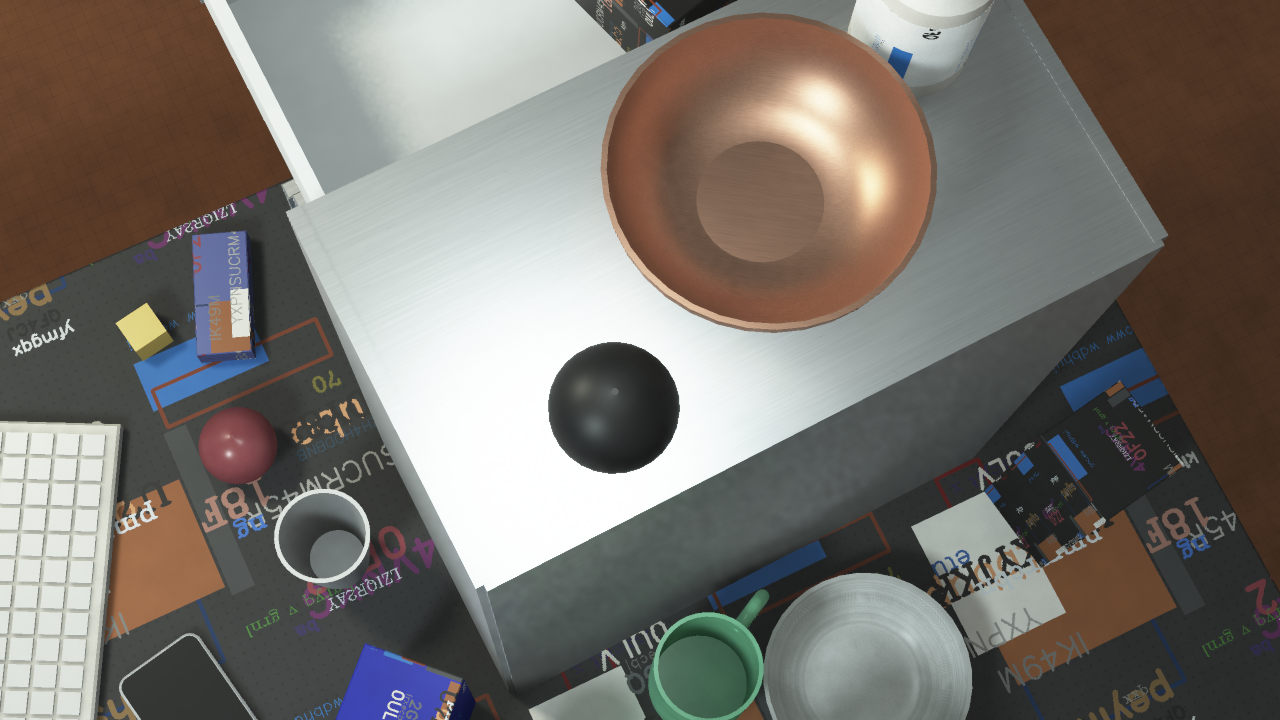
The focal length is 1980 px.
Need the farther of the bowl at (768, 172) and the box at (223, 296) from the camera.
box
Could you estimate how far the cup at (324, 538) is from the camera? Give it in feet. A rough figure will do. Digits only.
5
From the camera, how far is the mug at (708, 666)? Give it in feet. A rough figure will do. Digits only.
5
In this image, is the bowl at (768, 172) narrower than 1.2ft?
Yes.
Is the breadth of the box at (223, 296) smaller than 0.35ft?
Yes.
